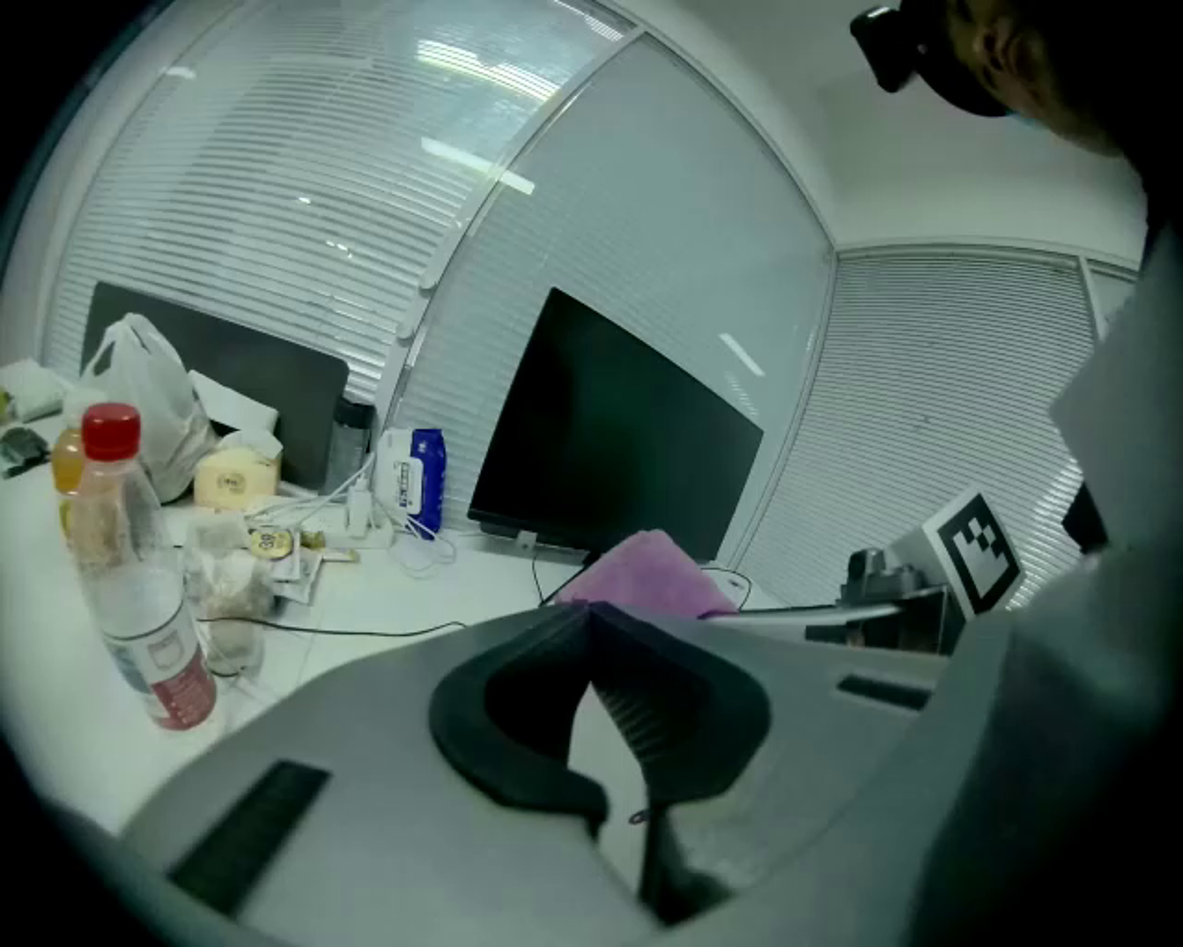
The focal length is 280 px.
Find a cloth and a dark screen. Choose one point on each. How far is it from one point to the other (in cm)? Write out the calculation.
Cloth: pixel (647, 570), depth ≈ 15.5 cm
Dark screen: pixel (620, 435), depth ≈ 47.0 cm
Offset across the image ≈ 12.0 cm
Depth offset = 47.0 - 15.5 = 31.5 cm
Distance = √(offset across the image² + depth offset²) = √(12.0² + 31.5²) = 33.7 cm
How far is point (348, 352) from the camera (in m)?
0.361
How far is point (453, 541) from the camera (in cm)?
49.2
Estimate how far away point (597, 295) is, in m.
0.546
